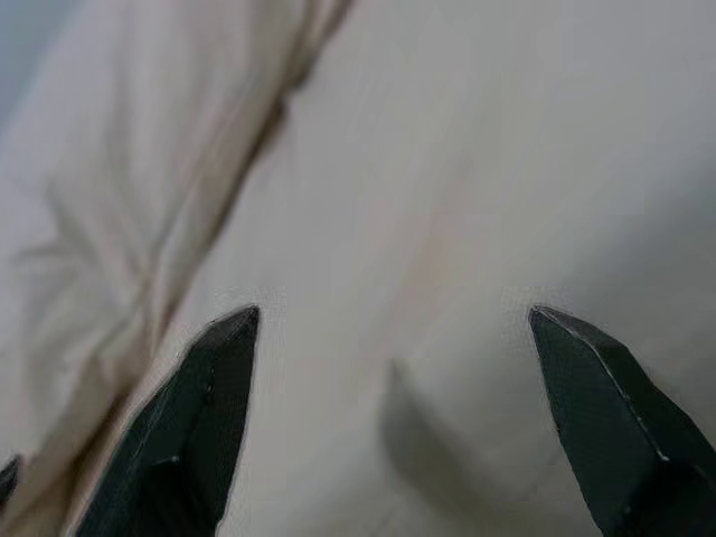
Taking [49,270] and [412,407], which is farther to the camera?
[49,270]

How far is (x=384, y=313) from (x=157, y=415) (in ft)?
0.32

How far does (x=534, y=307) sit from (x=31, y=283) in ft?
1.19

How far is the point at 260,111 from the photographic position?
0.36 metres

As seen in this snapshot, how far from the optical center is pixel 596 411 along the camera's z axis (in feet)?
0.27

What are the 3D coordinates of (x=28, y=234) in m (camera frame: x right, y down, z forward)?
(-0.244, -0.021, 0.334)

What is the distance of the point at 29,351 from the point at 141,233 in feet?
0.38

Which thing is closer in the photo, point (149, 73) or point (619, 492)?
point (619, 492)

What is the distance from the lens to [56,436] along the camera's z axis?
1.164 ft

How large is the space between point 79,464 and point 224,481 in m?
0.40

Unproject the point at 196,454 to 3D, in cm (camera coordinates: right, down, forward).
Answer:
(-2.5, 3.0, 6.9)

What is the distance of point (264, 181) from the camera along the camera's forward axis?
347 millimetres

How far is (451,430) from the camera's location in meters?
0.14

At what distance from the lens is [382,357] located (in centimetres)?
15.4

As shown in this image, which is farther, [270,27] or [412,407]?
[270,27]

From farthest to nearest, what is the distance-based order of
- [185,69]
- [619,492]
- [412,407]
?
[185,69] > [412,407] > [619,492]

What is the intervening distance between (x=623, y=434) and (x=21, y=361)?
0.39 meters

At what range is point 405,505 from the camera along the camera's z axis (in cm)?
14.8

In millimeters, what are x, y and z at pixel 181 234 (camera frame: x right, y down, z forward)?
(-142, -23, 364)

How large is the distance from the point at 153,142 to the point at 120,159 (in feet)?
0.09

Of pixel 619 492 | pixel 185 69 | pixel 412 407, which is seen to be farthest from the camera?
pixel 185 69

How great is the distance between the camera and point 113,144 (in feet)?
1.08

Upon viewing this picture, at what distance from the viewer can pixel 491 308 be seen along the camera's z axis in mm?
129
